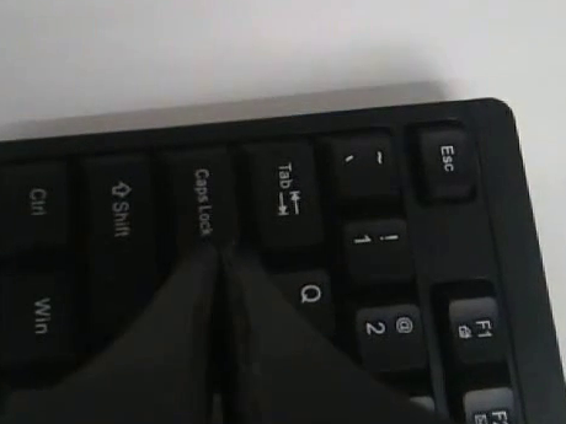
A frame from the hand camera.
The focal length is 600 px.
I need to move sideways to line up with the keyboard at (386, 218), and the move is 39 mm right.
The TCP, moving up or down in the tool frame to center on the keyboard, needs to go 11 mm up.
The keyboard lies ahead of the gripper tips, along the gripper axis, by 23 mm.
